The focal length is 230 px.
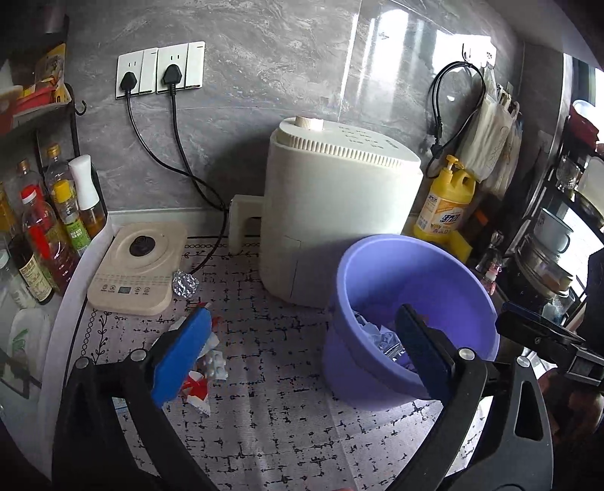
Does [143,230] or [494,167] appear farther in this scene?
[494,167]

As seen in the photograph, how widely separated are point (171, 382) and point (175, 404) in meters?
0.23

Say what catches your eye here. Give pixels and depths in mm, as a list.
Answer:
- white air fryer (339, 196): 245 mm
- red-and-white wrapper (196, 389): 227 mm
- beige induction plate (139, 268): 334 mm
- foil ball (185, 283): 323 mm
- bucket (415, 272): 288 mm
- white blister pack (218, 368): 249 mm

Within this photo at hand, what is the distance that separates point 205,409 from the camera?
0.21 metres

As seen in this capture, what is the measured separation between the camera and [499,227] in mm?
503

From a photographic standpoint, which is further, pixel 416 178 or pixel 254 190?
pixel 254 190

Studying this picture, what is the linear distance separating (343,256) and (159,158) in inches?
15.50

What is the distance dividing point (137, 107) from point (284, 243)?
376 mm

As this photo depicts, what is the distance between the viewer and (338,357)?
21.7 centimetres

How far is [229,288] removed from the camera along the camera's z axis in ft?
1.23

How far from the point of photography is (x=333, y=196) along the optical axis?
0.24m

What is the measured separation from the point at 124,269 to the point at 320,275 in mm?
341

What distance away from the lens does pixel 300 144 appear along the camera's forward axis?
8.88 inches

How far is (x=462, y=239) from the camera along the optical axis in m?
0.53

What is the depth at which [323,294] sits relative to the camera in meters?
0.34

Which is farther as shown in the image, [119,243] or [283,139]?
[119,243]

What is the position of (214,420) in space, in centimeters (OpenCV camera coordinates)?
(-10.6, 21.6, 20.6)

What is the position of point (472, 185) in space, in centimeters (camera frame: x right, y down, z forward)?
(45.6, -15.2, 48.4)
